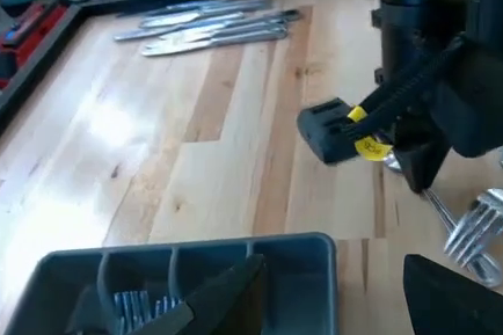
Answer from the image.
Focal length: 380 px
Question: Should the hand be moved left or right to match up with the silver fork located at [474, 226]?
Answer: right

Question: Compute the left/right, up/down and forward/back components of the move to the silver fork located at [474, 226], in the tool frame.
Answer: 12.5 cm to the right, 6.0 cm down and 17.6 cm forward

